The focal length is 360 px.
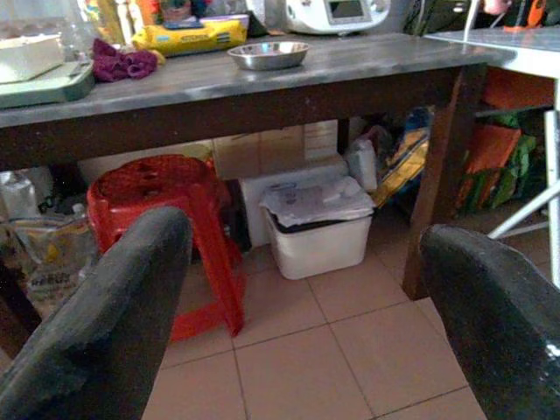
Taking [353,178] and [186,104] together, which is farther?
[353,178]

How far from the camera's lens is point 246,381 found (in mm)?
907

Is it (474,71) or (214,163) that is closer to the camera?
(474,71)

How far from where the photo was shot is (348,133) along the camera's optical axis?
1308 mm

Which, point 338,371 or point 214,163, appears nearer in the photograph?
point 338,371

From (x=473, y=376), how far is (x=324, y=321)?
101.3 cm

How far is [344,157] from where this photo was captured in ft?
4.163

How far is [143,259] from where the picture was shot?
0.072 m

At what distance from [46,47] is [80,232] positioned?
48.5 centimetres

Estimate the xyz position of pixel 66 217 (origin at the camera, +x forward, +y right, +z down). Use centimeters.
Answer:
(96.7, -59.2, 2.4)

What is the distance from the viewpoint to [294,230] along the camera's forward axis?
104.8 cm

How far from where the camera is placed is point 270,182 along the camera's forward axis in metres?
1.190

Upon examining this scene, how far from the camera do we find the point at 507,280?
2.71 inches

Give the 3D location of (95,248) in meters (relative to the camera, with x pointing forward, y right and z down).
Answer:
(1.008, -0.531, 0.113)

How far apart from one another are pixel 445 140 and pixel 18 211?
46.99 inches

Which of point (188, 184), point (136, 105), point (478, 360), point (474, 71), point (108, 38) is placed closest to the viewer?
point (478, 360)

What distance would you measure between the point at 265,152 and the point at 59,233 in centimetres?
63.8

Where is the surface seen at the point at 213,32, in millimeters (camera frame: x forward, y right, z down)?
(840, -165, -417)

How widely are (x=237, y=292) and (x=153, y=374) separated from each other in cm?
94.0

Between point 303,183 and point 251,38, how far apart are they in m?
0.469

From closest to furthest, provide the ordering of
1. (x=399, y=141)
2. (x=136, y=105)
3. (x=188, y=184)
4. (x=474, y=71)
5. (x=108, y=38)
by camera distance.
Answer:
(x=136, y=105) < (x=474, y=71) < (x=188, y=184) < (x=108, y=38) < (x=399, y=141)

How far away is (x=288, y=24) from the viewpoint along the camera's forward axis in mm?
1079

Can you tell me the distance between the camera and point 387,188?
47.16 inches
